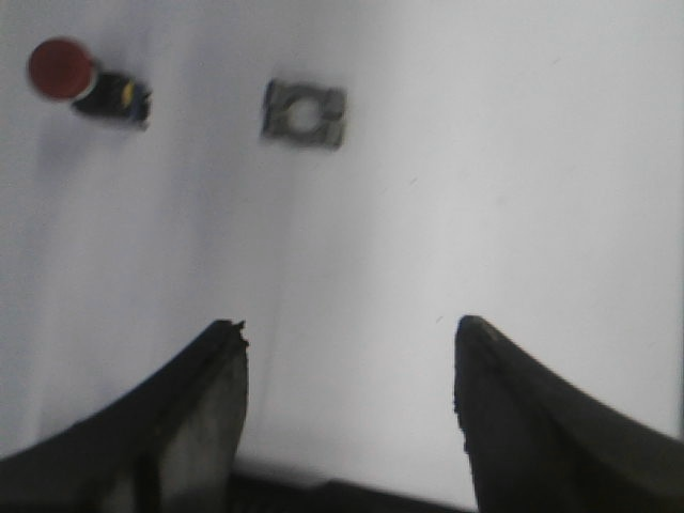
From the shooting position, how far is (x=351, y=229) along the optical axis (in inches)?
13.37

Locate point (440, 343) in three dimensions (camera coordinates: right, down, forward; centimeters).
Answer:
(6.1, 6.9, 32.6)

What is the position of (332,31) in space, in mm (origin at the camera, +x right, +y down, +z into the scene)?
(-7, -135, 354)

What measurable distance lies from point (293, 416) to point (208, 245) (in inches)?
4.88

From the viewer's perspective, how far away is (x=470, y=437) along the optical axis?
0.112 meters

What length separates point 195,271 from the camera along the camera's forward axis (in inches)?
13.80

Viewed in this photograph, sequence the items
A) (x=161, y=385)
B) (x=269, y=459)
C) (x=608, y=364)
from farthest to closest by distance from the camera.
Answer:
(x=269, y=459) > (x=608, y=364) > (x=161, y=385)

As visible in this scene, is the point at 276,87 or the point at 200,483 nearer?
the point at 200,483

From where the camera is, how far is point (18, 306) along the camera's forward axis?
1.196 ft

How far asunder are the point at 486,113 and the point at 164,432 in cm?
30.4

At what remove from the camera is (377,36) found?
34.9 centimetres

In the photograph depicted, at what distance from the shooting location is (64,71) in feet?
0.959

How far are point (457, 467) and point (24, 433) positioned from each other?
0.288 m

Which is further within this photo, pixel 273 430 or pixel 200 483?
pixel 273 430

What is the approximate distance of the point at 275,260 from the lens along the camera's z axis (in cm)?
34.4

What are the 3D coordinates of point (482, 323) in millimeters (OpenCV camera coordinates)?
(30, 20, 114)

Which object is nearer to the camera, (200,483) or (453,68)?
(200,483)

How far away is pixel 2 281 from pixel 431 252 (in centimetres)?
29.5

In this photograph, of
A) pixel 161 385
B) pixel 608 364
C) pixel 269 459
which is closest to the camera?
pixel 161 385

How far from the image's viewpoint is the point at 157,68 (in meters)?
0.367

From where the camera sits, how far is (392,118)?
343 mm

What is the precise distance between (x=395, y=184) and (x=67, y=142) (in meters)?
0.231

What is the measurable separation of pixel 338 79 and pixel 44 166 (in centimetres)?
21.5
